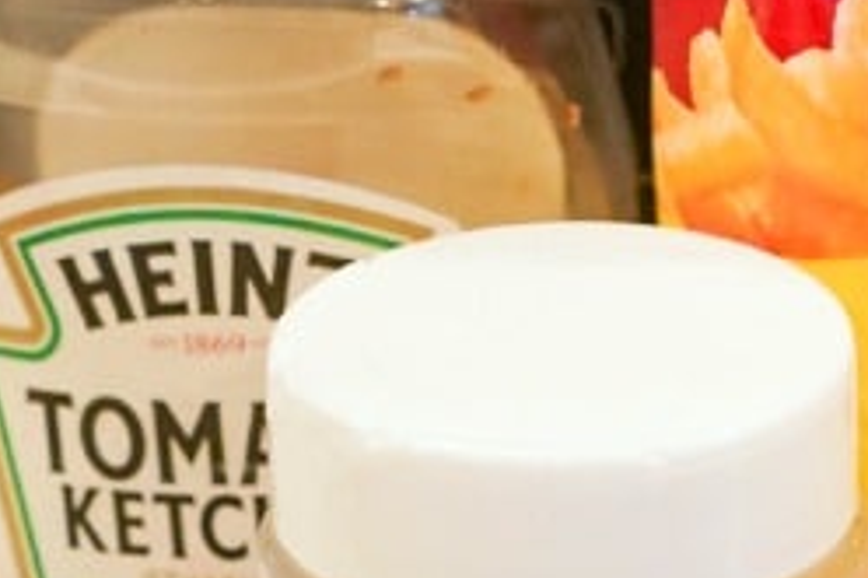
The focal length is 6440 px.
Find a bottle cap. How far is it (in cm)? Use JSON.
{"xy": [561, 429], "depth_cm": 69.5}
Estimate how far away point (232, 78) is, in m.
0.79
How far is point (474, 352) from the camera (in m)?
0.71
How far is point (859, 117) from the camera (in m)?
0.75
